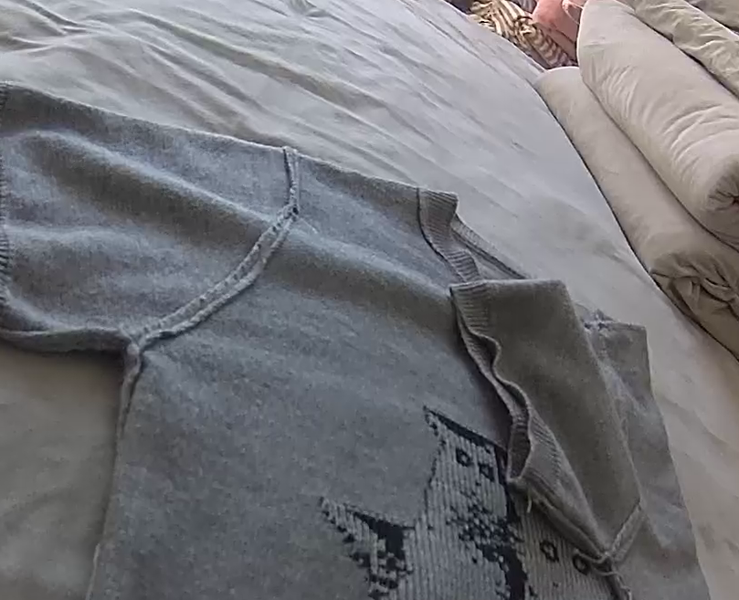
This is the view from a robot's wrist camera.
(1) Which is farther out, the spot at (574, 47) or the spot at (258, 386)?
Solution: spot at (574, 47)
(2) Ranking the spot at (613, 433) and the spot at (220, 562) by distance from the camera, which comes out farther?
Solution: spot at (613, 433)
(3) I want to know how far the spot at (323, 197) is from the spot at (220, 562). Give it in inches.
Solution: 9.3
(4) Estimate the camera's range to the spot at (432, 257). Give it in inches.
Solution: 16.0
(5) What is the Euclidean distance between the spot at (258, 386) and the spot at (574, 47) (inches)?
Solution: 67.9
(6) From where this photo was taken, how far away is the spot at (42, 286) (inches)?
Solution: 8.5
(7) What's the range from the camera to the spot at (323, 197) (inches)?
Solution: 14.9
